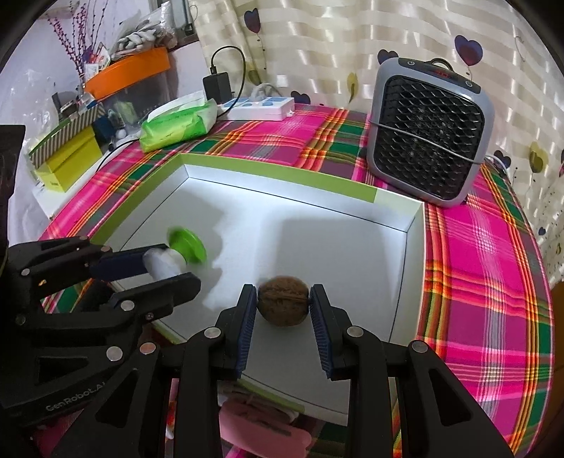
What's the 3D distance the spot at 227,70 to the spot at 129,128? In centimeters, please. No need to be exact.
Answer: ~30 centimeters
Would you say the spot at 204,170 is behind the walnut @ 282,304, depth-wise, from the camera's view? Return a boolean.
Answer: true
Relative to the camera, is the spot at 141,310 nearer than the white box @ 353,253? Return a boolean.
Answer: true
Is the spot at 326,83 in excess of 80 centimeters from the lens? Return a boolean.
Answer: false
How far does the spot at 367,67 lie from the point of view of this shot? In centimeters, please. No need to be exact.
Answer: That's 29 centimeters.
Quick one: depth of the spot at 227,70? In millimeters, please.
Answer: The spot at 227,70 sits about 389 millimeters away.
